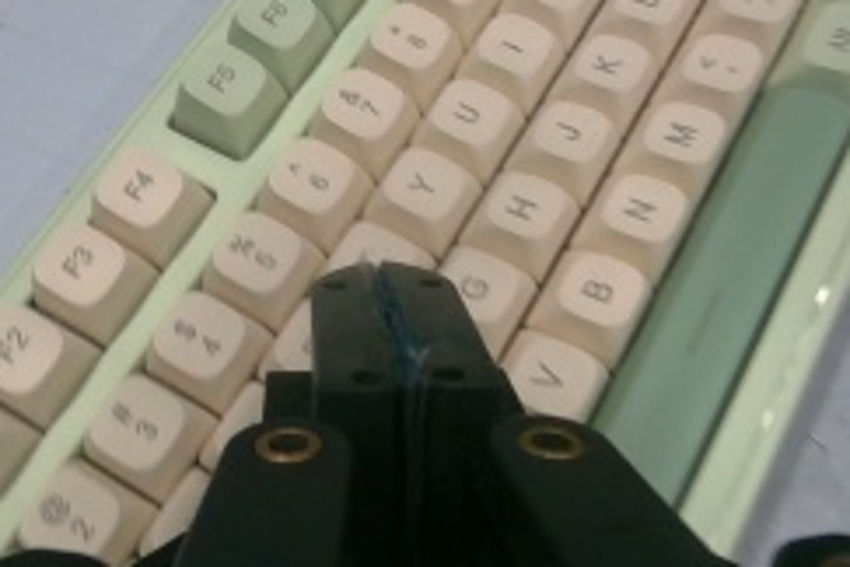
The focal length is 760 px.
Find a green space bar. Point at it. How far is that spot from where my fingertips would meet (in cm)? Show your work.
Where the fingertips would meet: at (370, 346), depth ≈ 10.8 cm
Green space bar: at (673, 383), depth ≈ 12.7 cm
Ahead = object depth - fingertip depth = 12.7 - 10.8 = 1.9 cm
Right of the fingertips ≈ 5.2 cm
Down from the fingertips ≈ 0.5 cm
Total distance = √(ahead² + right² + down²) = √(1.9² + 5.2² + 0.5²) = 5.6 cm
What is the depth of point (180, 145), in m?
0.157
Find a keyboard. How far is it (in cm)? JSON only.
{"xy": [606, 134], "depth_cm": 14.5}
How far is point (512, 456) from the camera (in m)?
0.076
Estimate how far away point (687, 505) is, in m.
0.126
